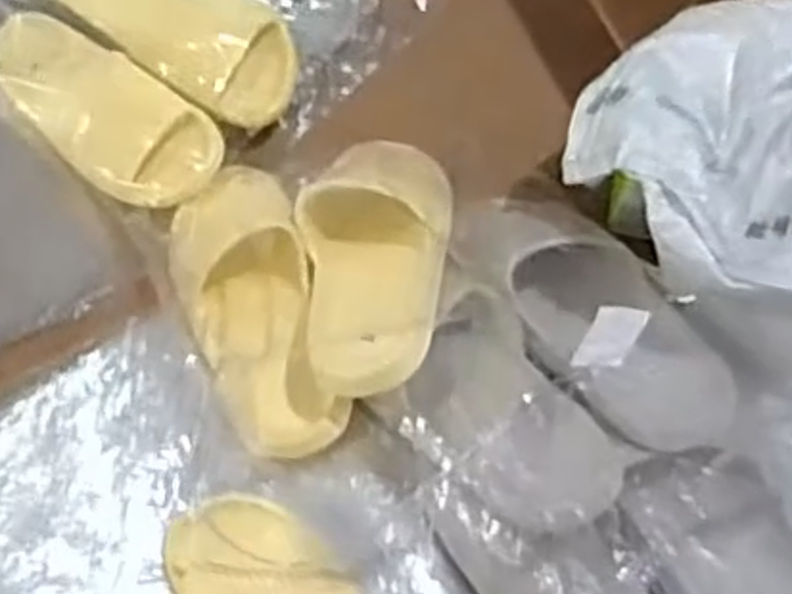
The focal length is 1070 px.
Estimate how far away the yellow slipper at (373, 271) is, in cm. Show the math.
Opposite edges: (373, 142), (373, 398)
Real span parallel to the image plane: about 19.0 cm
Span in pixels = 398 - 142 = 256 px
Distance = focal length * real span / span in pixels = 1070 * 19.0 / 256 = 79.4 cm
